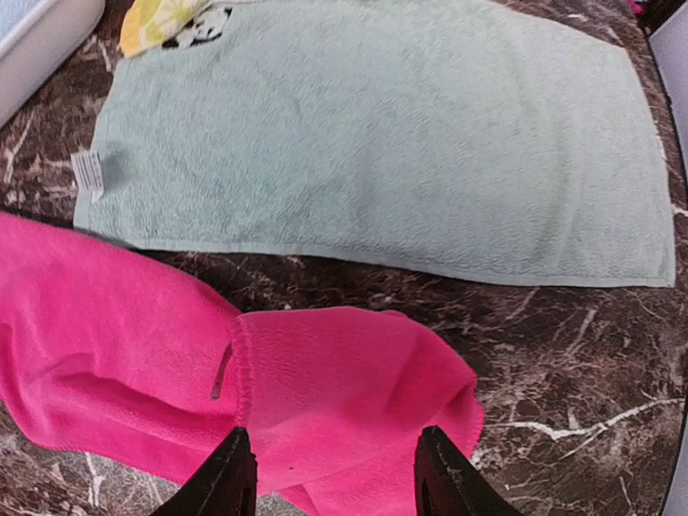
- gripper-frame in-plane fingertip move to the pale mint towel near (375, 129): right by 3 centimeters, up by 6 centimeters
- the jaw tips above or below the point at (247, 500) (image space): above
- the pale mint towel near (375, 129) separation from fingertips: 20 centimeters
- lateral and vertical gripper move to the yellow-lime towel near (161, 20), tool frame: left by 14 centimeters, up by 16 centimeters
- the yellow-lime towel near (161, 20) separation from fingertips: 31 centimeters
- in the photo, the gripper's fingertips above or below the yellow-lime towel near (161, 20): below
